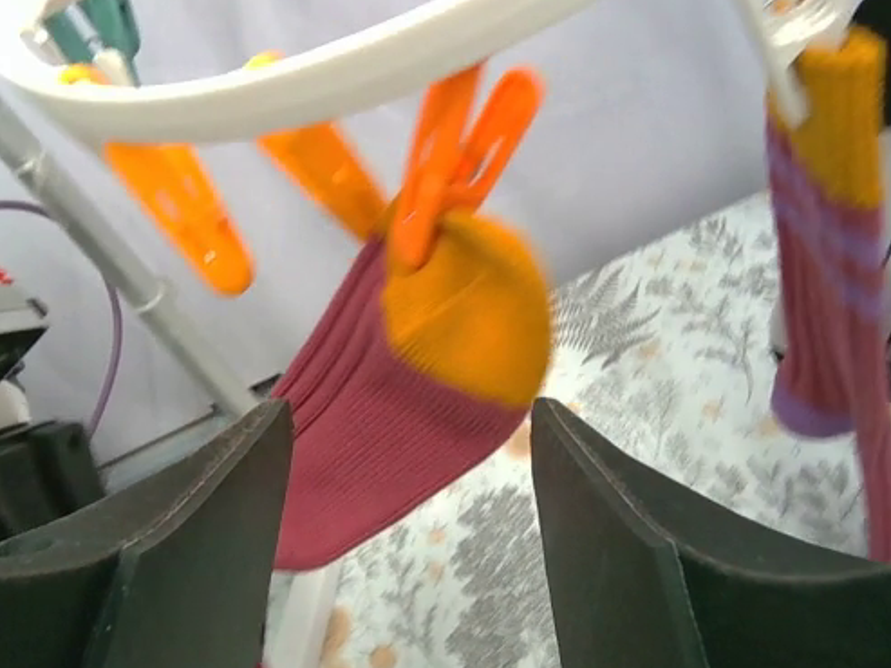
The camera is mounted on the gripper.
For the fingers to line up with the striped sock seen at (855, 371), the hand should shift 13 cm right.
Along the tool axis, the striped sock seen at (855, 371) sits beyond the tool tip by 5 cm.
